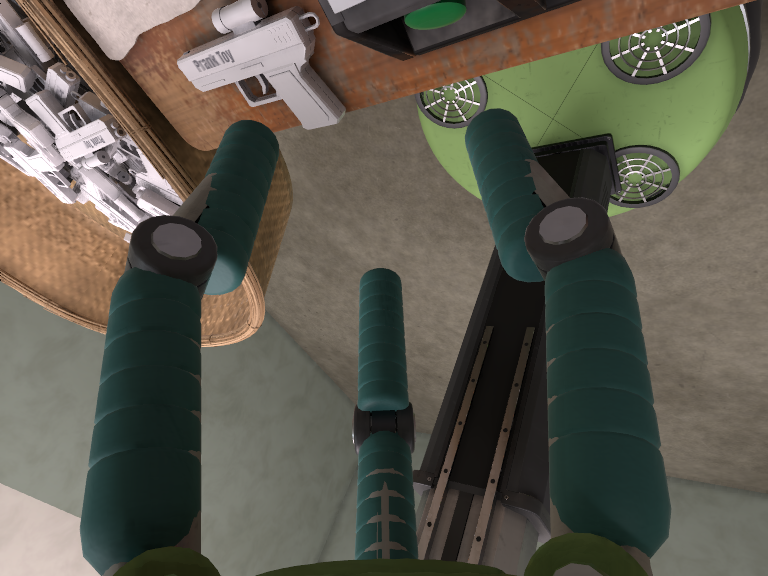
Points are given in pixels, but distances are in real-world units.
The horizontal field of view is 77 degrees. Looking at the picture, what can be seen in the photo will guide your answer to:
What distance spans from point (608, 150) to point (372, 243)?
38.02 inches

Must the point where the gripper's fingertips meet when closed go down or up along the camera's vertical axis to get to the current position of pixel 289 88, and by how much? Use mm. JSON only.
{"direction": "up", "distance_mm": 131}

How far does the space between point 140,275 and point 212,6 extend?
14.11 inches

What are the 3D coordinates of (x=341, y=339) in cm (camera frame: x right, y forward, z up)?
(-20.9, 237.7, -25.3)

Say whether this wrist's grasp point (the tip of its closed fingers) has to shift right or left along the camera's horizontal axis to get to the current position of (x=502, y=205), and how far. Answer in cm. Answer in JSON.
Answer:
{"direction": "right", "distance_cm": 2.6}

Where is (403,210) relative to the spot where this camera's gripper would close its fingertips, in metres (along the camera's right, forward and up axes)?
(0.063, 1.380, 0.223)

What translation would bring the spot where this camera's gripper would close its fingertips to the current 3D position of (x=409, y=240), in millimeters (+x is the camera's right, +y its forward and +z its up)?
(87, 1481, 139)

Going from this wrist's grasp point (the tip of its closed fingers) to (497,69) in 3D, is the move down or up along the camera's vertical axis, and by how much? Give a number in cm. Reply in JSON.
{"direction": "up", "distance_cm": 12.4}

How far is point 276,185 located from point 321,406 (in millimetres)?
2235

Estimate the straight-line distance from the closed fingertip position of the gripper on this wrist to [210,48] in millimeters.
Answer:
312

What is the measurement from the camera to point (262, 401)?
7.900 ft

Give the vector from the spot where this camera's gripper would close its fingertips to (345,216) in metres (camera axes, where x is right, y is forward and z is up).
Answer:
(-0.128, 1.507, 0.223)

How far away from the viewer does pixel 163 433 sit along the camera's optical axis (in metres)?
0.063

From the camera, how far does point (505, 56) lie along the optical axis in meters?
0.307

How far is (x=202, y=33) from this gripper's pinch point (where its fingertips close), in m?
0.339

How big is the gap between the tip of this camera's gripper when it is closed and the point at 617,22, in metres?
0.233

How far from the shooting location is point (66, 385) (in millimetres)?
1691

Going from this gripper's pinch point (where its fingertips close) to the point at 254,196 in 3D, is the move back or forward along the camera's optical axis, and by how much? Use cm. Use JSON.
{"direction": "back", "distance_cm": 2.6}

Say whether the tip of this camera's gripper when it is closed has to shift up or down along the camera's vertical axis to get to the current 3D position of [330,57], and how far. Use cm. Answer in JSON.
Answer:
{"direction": "up", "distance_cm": 15.0}

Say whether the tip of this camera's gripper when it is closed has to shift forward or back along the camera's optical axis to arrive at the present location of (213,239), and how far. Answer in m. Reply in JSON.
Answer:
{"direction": "back", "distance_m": 0.042}
